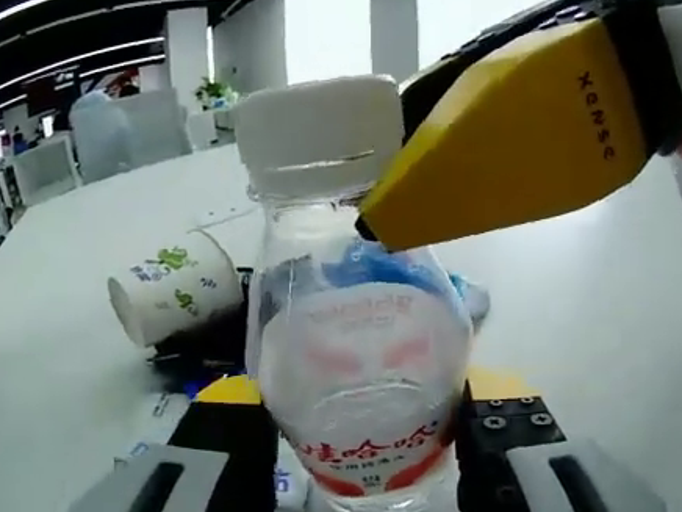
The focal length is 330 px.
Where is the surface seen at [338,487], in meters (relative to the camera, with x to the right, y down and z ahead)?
(-0.002, 0.072, 0.085)

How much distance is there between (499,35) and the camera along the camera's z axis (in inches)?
3.27

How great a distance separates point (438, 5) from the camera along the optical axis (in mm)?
2137

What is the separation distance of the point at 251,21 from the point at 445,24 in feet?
11.976

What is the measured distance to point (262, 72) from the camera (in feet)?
14.757

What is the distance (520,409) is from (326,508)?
0.390 feet

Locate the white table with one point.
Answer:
[58,349]

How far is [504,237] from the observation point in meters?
0.369

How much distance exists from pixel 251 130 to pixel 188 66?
5897mm

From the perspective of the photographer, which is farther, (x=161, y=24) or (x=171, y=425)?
(x=161, y=24)

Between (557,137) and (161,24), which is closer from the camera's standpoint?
(557,137)

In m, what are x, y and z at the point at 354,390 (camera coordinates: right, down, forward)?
(0.003, 0.028, 0.064)

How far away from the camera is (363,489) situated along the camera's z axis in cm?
8.3

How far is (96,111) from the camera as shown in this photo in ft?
2.803

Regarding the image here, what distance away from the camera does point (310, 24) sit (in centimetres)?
338.1

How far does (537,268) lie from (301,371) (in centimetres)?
32.2

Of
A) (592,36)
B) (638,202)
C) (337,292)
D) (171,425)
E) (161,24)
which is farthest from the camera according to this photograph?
(161,24)

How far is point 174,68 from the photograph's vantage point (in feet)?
14.043
